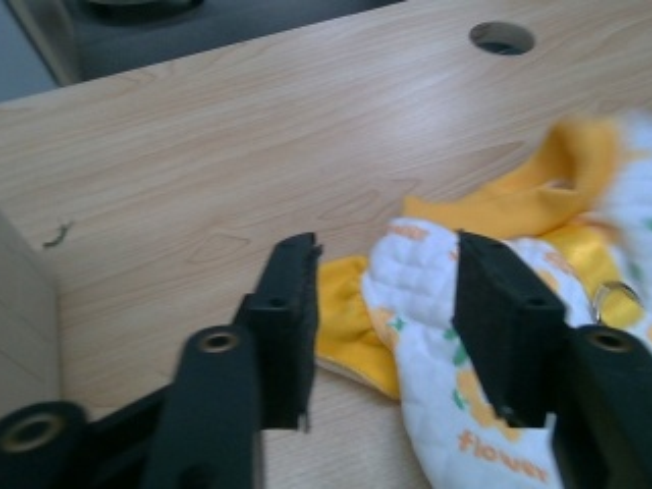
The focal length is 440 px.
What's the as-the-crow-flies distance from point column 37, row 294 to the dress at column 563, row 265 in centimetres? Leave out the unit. 22.0
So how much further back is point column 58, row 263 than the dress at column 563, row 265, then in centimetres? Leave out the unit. 3.9
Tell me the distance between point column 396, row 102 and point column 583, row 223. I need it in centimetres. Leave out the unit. 14.0
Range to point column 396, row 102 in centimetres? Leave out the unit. 28.4
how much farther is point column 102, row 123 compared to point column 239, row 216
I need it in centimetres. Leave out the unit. 5.1
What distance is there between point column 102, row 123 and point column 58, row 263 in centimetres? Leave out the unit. 10.9
